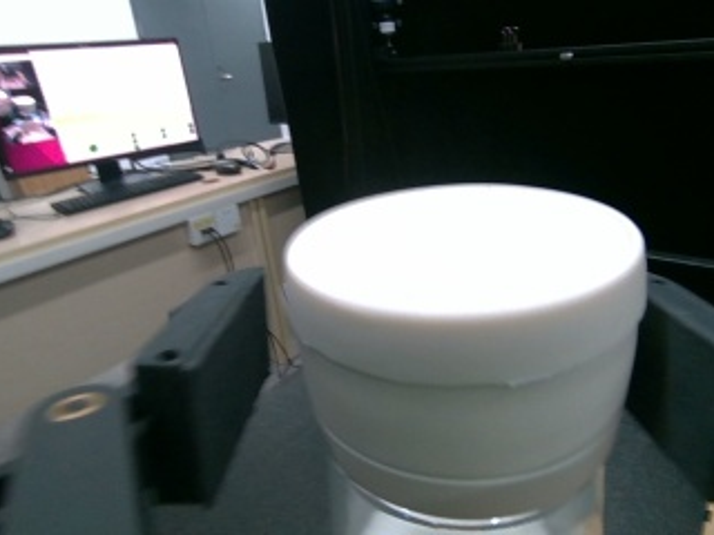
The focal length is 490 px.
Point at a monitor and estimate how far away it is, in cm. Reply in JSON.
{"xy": [81, 103], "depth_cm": 145.2}
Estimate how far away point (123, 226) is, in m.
1.288
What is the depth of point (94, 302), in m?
1.289
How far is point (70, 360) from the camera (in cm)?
128.3
